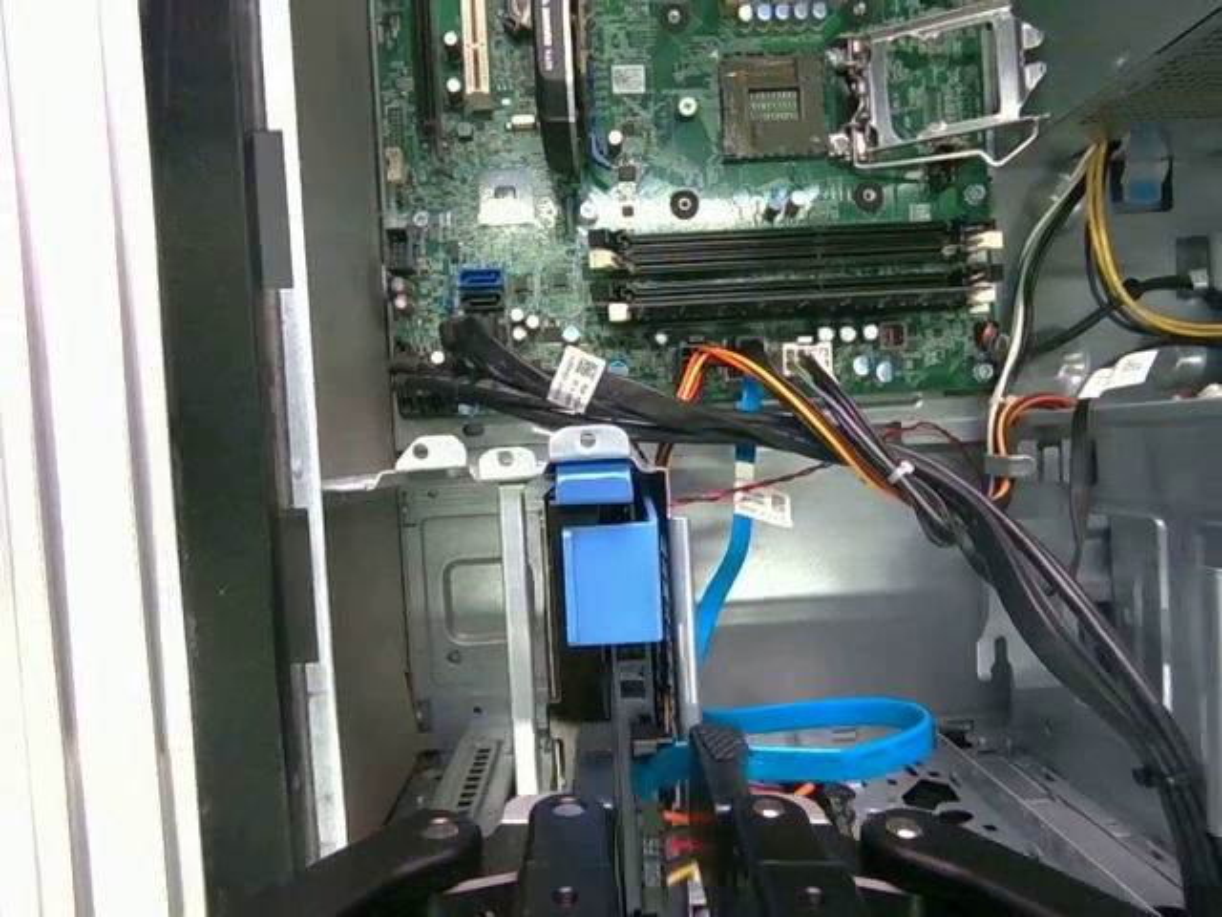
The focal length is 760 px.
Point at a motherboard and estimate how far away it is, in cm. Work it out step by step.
Pixel: (634, 182)
Endpoints: (384, 198), (990, 198)
Size in the image = 990 − 384 = 606 px
Real size ≈ 24.5 cm
Depth = focal length × real size ÷ size in the image = 760 × 24.5 ÷ 606 = 30.7 cm
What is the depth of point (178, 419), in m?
0.147
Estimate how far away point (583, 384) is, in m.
0.236
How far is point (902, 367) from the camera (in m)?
0.309
